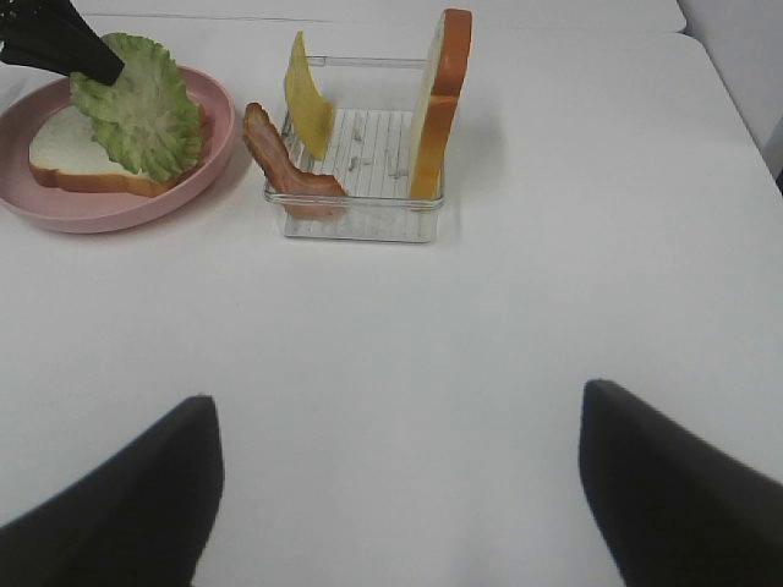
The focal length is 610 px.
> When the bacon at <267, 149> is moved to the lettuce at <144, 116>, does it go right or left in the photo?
Left
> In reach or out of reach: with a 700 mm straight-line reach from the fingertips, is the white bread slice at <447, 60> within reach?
Yes
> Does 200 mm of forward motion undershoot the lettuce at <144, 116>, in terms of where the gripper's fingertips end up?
Yes
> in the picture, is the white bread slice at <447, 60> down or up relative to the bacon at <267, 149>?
Up
